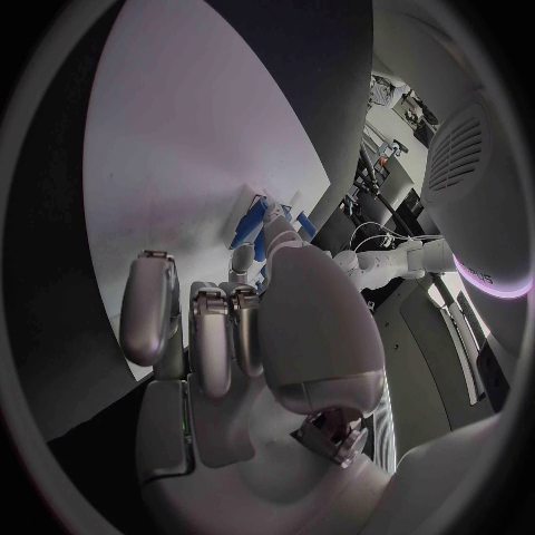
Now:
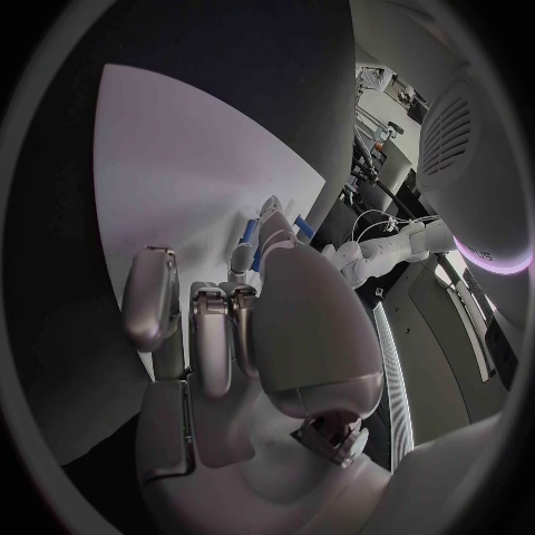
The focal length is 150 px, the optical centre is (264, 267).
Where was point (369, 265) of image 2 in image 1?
[365, 277]
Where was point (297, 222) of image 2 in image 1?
[299, 218]
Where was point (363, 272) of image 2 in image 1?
[359, 283]
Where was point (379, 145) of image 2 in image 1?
[383, 160]
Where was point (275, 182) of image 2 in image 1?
[281, 171]
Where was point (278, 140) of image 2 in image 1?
[288, 126]
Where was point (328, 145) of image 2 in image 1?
[336, 146]
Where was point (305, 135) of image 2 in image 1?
[316, 129]
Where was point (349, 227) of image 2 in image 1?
[347, 237]
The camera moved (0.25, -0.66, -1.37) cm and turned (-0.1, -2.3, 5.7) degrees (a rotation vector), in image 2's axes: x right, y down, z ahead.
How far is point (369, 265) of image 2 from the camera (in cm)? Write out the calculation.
In image 1: (365, 277)
Lens distortion: too large to triangulate
Estimated depth ≈ 42.8 cm
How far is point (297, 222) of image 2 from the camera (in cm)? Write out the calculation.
In image 1: (299, 218)
Lens distortion: too large to triangulate
Estimated depth ≈ 27.6 cm
